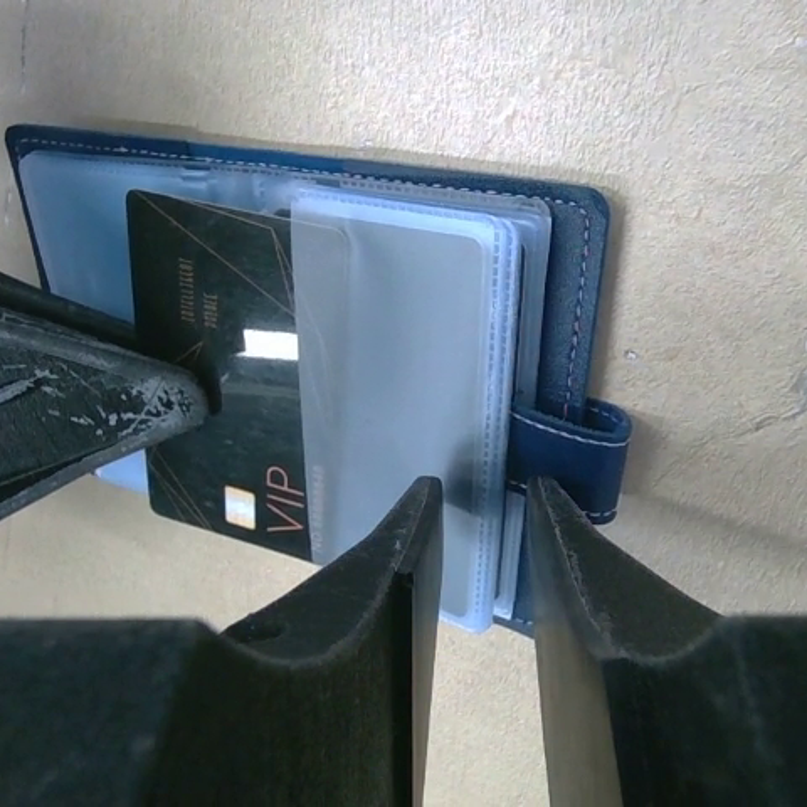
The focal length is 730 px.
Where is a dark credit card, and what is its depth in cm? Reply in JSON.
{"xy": [212, 276], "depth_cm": 16.2}
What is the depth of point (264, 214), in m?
0.155
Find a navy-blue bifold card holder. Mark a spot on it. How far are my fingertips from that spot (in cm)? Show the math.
Where the fingertips would meet: pixel (483, 490), depth ≈ 15.0 cm
Navy-blue bifold card holder: pixel (370, 293), depth ≈ 14.8 cm
Ahead = object depth - fingertip depth = 14.8 - 15.0 = -0.2 cm
Right of the fingertips ≈ -2.3 cm
Down from the fingertips ≈ -4.0 cm
Straight-line distance = sqrt(ahead^2 + right^2 + down^2) = sqrt((-0.2)^2 + (-2.3)^2 + (-4.0)^2) = 4.6 cm
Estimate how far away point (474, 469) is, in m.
0.151
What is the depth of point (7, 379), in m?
0.148
